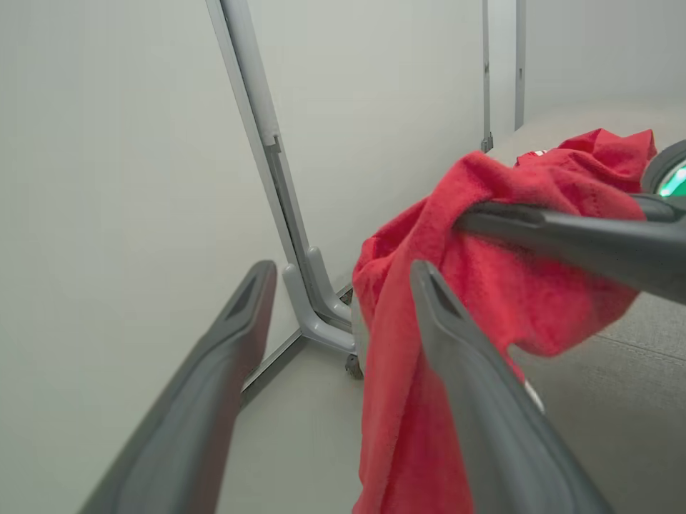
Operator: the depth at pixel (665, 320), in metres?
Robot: 0.296 m
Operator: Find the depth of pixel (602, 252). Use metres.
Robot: 0.110 m
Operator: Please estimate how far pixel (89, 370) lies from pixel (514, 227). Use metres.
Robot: 0.587 m
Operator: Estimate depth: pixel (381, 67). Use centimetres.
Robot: 86.1 cm
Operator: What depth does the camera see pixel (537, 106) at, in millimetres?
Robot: 1248 mm
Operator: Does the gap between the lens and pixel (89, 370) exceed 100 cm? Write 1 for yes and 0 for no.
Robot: 0
